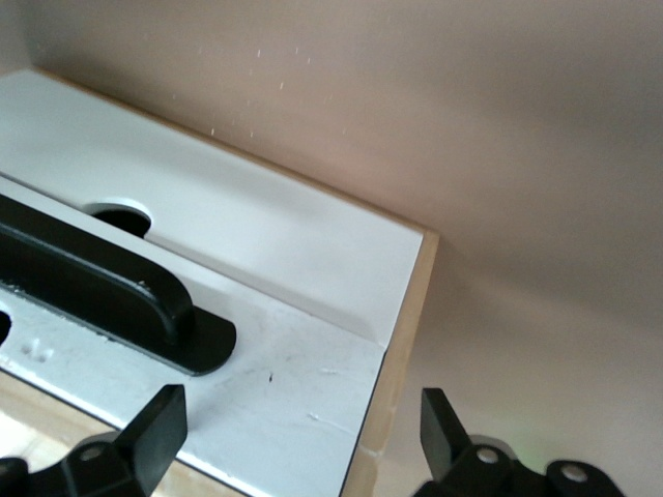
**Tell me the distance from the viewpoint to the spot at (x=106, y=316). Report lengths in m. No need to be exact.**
approximately 0.17 meters

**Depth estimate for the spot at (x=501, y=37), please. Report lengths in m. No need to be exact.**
approximately 0.19 meters

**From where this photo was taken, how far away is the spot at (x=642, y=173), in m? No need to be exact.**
approximately 0.21 meters

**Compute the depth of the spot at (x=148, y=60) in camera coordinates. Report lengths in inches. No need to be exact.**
approximately 10 inches

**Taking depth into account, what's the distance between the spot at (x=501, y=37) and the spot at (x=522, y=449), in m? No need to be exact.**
approximately 0.38 meters

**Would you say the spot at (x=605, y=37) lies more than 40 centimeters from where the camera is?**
no

